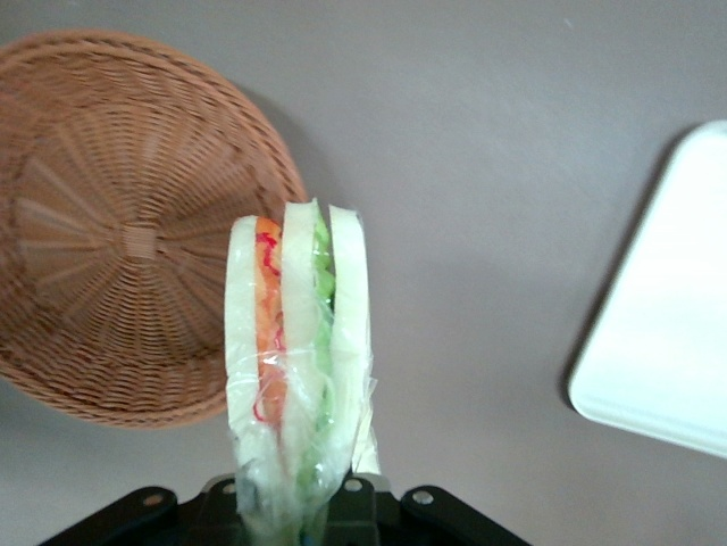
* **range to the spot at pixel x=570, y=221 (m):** 0.366
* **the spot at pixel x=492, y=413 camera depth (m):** 0.411
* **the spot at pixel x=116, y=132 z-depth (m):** 0.341
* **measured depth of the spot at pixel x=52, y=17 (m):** 0.334
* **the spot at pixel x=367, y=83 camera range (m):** 0.342
